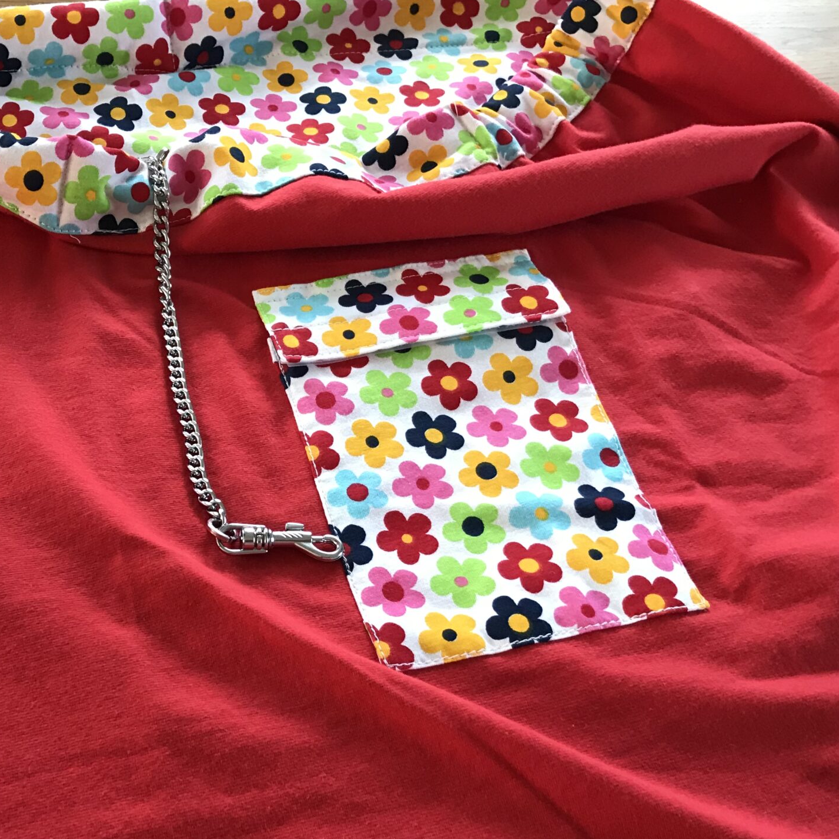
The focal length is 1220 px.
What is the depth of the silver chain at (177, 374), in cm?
55.3
